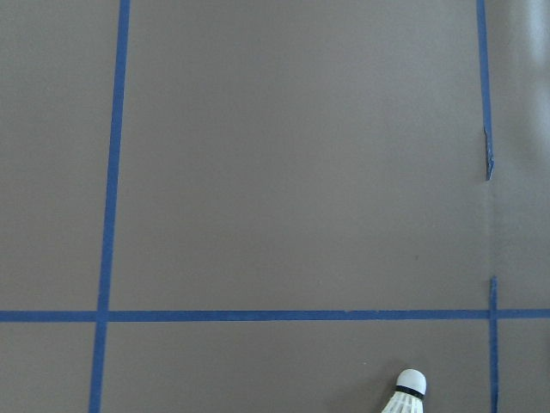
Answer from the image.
The camera sees the desk at column 292, row 171 at a depth of 42 cm.
The distance between the lens and the spot at column 180, row 263 is 40 cm.
The shuttlecock at column 408, row 393 appears at a camera distance of 40 cm.
The estimated depth of the spot at column 259, row 282 from the camera is 40 cm.
From the viewpoint of this photo, the spot at column 376, row 354 is 41 cm away.
Going straight from the desk at column 292, row 171 to the spot at column 259, row 282 covers 12 cm.
In this image, the depth of the spot at column 405, row 319 is roughly 42 cm.
